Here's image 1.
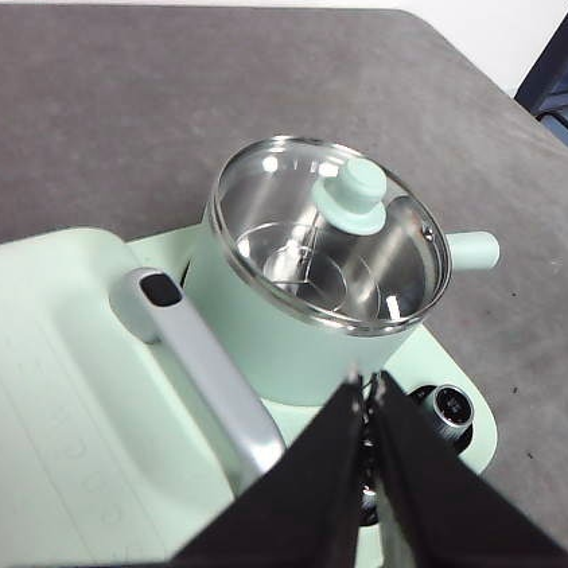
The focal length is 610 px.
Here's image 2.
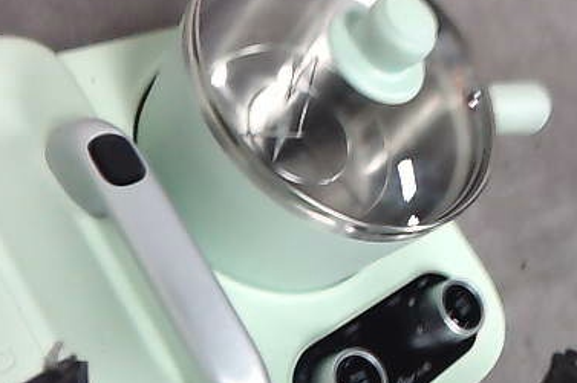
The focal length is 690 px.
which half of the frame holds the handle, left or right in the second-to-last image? right
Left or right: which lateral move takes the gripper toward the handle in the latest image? left
